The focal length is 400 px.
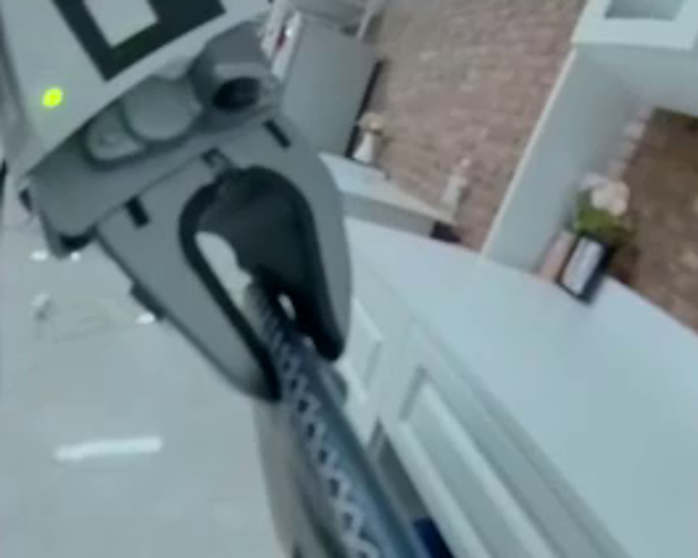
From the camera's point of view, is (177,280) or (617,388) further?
(617,388)

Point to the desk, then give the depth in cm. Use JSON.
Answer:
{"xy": [651, 417], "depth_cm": 34.0}

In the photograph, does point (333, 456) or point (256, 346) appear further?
point (256, 346)

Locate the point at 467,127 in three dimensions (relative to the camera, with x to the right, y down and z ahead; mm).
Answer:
(453, -639, 1617)

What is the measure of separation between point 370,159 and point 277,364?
92.35 inches

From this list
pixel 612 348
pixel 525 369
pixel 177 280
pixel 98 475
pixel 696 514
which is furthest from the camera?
pixel 98 475

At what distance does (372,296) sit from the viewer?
0.577 metres

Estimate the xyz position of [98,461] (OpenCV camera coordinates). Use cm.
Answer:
(-70.5, 43.4, 95.1)

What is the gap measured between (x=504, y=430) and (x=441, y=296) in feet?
0.874

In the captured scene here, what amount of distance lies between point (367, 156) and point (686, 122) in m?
1.781

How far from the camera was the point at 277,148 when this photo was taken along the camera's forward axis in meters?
0.181

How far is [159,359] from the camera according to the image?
144.9 centimetres

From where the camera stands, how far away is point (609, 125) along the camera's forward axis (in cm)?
83.6

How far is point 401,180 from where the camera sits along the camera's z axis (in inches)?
81.55

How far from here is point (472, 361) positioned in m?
0.358

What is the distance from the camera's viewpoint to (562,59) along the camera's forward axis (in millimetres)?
1191

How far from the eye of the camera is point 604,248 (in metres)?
0.799

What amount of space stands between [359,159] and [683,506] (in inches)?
92.93
